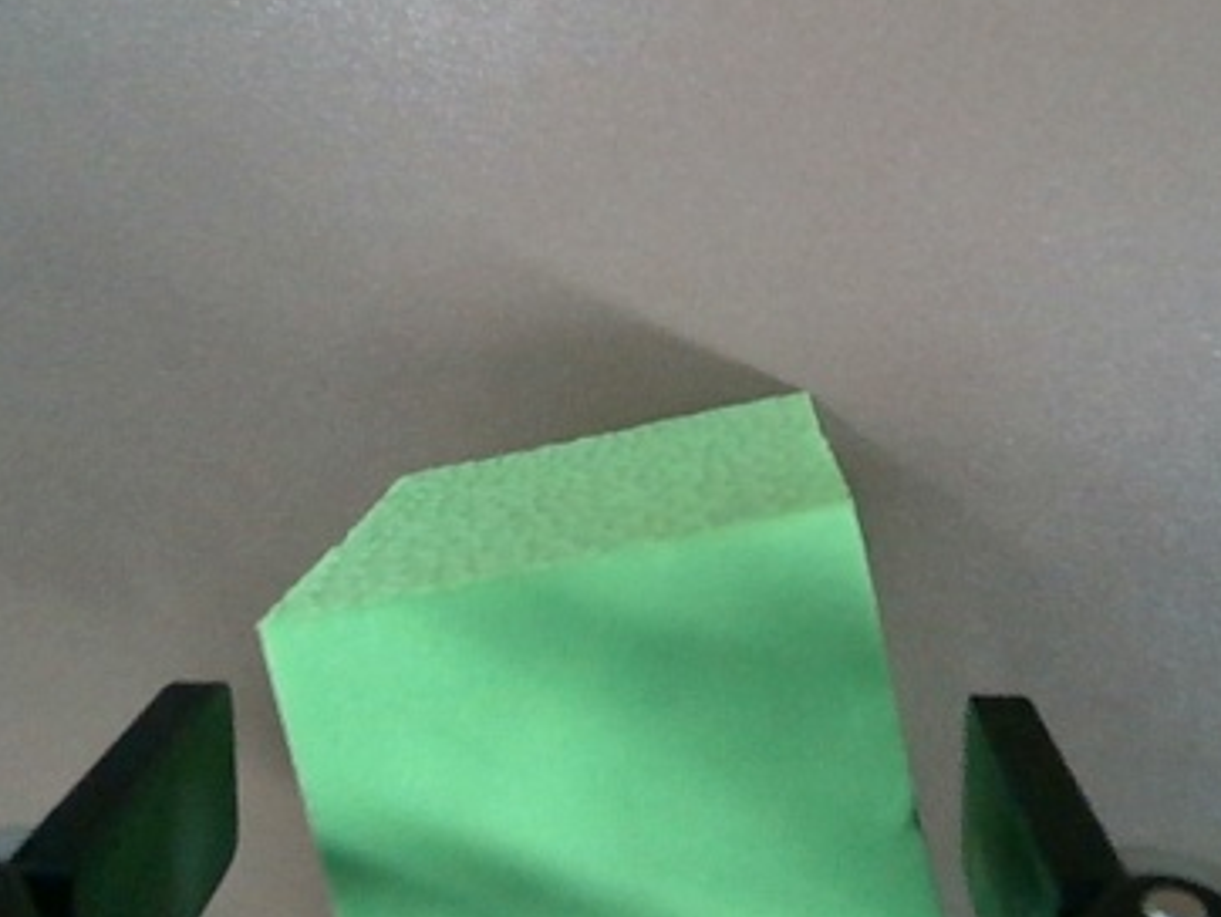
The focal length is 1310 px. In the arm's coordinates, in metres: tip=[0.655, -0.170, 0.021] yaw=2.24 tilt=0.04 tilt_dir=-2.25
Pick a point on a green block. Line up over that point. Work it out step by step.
Green block: pixel (605, 780)
Where the gripper would land: (599, 764)
Gap right in the image ≈ 0.003 m
Gap up in the image ≈ 0.014 m
Image right, in the arm's axes = (cos(yaw), sin(yaw)) = (cos(2.24), sin(2.24)) = (-0.620, 0.784)
Image up, in the arm's axes = (-sin(yaw), cos(yaw)) = (-0.784, -0.620)
Move = gap right × image right + gap up × image up = 0.003 × (-0.620, 0.784) + 0.014 × (-0.784, -0.620) = (-0.013, -0.006) m
Target = tip + move = (0.655, -0.170) + (-0.013, -0.006) = (0.642, -0.176) m
Distance to move = √((-0.013)² + (-0.006)²) = 0.014 m
Lined up before the move (within 0.02 m)? 0.014 < 0.02, so yes
